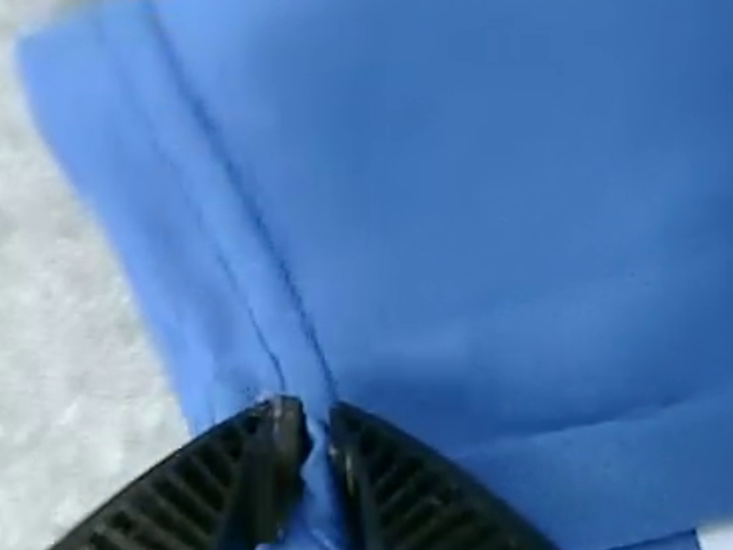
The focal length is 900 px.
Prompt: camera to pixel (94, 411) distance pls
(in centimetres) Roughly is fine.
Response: 16 cm

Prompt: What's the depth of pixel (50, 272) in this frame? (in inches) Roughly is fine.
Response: 6 in

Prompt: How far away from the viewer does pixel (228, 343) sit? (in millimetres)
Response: 142 mm

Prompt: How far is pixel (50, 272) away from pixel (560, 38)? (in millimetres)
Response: 88 mm

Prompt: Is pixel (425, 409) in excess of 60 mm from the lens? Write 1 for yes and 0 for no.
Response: 1

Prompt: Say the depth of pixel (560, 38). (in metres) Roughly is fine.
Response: 0.12 m

